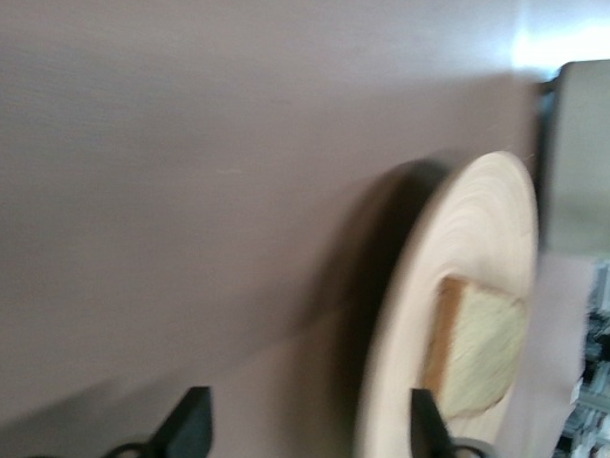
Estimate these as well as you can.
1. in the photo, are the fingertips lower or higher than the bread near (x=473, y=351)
lower
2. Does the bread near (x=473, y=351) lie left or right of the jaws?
right
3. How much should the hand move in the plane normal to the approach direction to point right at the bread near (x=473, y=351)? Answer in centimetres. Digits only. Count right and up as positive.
[11.5, -3.2]
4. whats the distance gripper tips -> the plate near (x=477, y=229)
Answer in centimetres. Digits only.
23.9
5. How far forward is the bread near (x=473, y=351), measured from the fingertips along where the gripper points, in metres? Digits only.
0.187
